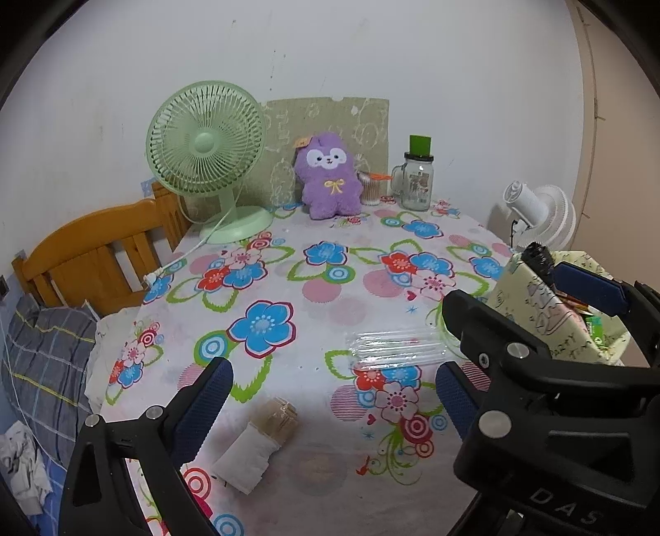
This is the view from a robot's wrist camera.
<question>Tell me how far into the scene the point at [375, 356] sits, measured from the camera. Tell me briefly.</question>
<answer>It's 0.255 m away.</answer>
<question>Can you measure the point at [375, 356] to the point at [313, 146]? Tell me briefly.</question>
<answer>Just about 0.488 m.</answer>
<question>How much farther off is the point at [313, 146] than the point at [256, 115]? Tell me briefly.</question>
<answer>Depth difference is 0.176 m.</answer>
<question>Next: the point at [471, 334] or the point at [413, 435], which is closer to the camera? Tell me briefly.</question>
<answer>It looks like the point at [471, 334] is nearer.</answer>
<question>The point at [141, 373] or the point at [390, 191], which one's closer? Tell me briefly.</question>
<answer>The point at [141, 373] is closest.</answer>
